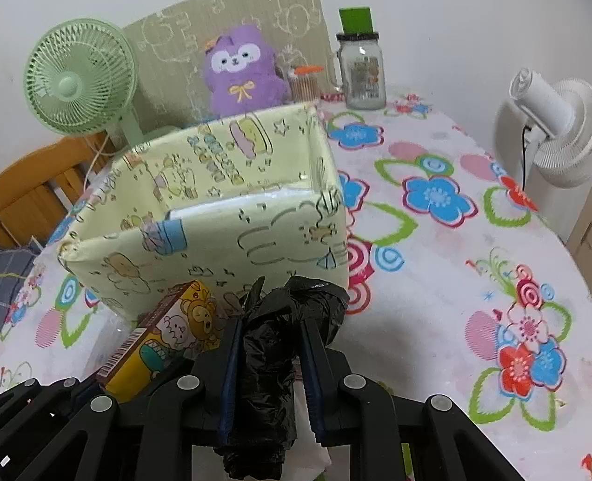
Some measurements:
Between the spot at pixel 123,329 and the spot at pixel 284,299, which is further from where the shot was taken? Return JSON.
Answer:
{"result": "spot at pixel 123,329"}
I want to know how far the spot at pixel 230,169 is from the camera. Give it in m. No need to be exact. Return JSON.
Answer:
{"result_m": 0.27}
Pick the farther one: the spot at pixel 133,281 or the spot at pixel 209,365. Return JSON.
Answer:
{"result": "spot at pixel 133,281"}
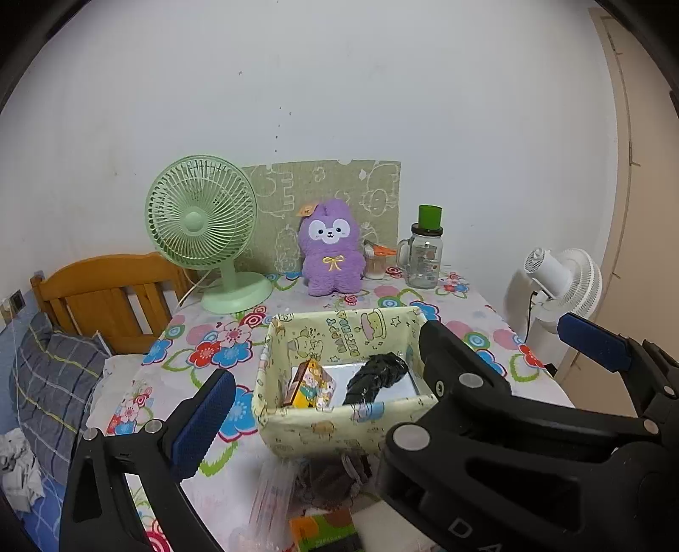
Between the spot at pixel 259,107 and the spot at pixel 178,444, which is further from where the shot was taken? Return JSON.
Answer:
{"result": "spot at pixel 259,107"}
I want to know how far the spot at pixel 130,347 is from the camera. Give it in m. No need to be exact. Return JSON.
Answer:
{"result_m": 0.71}
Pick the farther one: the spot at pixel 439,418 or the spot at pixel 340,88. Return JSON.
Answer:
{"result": "spot at pixel 340,88"}
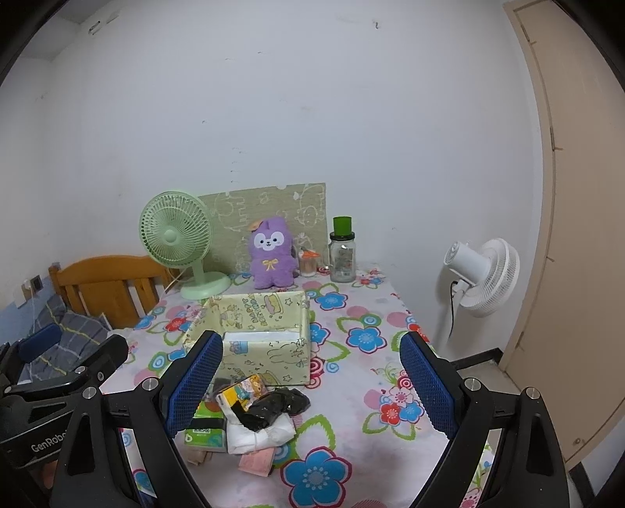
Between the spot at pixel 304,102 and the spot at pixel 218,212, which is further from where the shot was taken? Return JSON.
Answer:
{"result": "spot at pixel 218,212"}
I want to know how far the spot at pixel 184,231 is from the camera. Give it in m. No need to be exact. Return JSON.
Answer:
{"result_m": 0.54}
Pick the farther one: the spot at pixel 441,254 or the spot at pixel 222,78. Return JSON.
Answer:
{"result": "spot at pixel 441,254"}
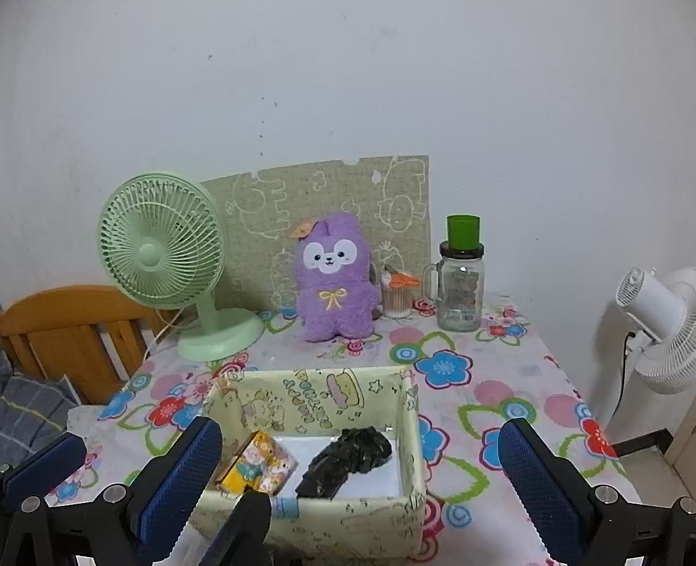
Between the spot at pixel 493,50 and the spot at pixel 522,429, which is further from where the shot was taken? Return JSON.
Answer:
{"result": "spot at pixel 493,50"}
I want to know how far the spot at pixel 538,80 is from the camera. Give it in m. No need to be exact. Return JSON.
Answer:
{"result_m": 0.50}
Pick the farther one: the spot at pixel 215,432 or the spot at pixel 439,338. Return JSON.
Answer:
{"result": "spot at pixel 439,338"}
